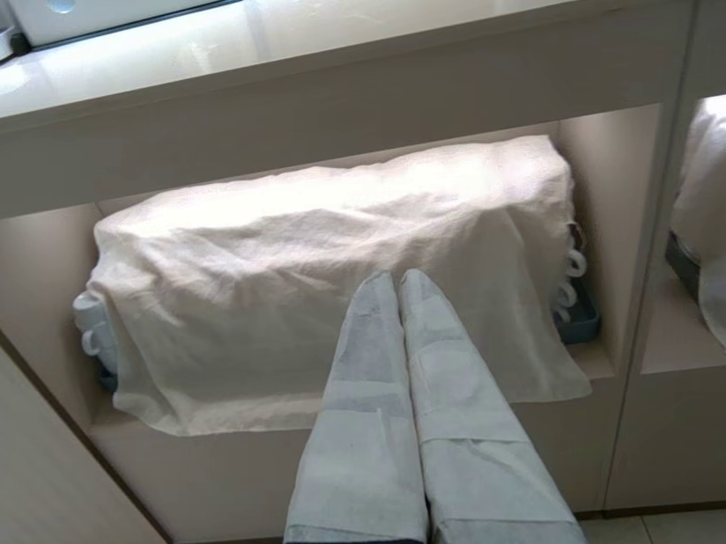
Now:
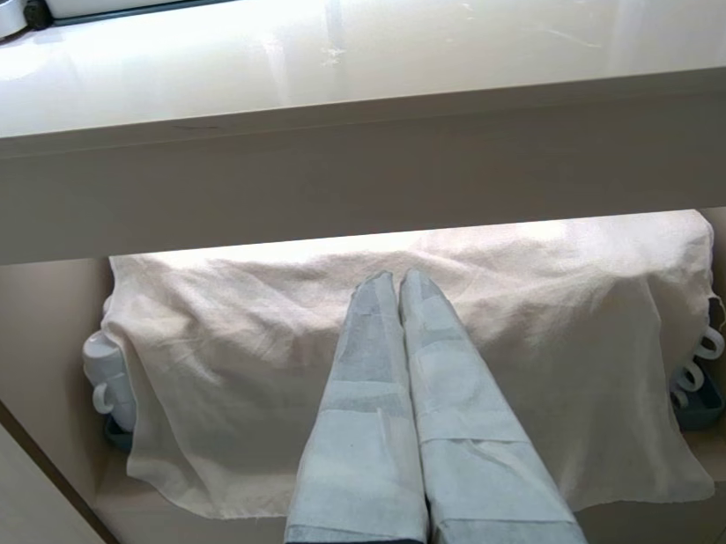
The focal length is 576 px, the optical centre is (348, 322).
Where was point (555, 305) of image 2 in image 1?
[437, 238]
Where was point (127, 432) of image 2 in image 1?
[113, 375]
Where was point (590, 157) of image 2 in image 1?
[382, 100]
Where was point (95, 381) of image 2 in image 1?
[83, 329]
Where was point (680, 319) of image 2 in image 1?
[542, 242]
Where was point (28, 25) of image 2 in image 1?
[13, 53]
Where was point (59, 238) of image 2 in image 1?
[30, 195]
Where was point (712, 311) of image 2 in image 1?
[573, 235]
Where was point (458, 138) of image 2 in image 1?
[285, 95]
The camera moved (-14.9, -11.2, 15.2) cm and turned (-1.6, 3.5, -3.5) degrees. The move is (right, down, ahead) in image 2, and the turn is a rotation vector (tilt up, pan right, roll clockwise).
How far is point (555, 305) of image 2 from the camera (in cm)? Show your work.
Match in image 1: (437, 238)
Lens distortion: small
With the camera's turn undone = (437, 238) rotated by (1.6, -3.5, 3.5) degrees = (407, 227)
Parallax in x = 407 - 555 = -148 px
Pixels from centre = 407 - 348 = 59 px
Depth = (focal length * move right - pixels from centre * move ahead) / parallax = (576 * (-14.9) - 59 * 15.2) / (-148) = (-8582.4 - 896.8) / (-148) = -9479.2 / (-148) = 64.0 cm
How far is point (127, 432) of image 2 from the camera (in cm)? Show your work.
Match in image 1: (113, 375)
Lens distortion: small
With the camera's turn undone = (113, 375) rotated by (1.6, -3.5, 3.5) degrees = (69, 344)
Parallax in y = 344 - 432 = -88 px
Pixels from centre = 344 - 322 = 22 px
Depth = (focal length * move down - pixels from centre * move ahead) / parallax = (576 * (-11.2) - 22 * 15.2) / (-88) = (-6451.2 - 334.4) / (-88) = -6785.6 / (-88) = 77.1 cm
